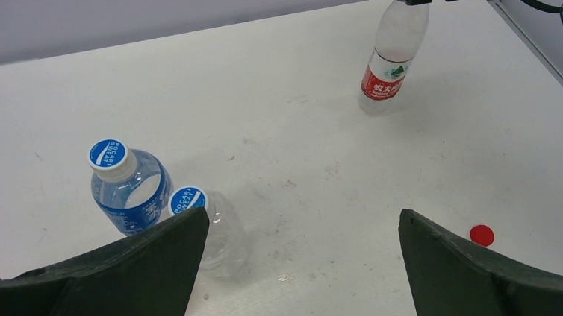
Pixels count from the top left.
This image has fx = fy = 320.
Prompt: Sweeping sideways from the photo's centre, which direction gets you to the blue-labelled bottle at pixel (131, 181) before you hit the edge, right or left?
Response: left

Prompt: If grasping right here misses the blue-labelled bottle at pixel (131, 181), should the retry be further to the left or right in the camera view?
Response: left

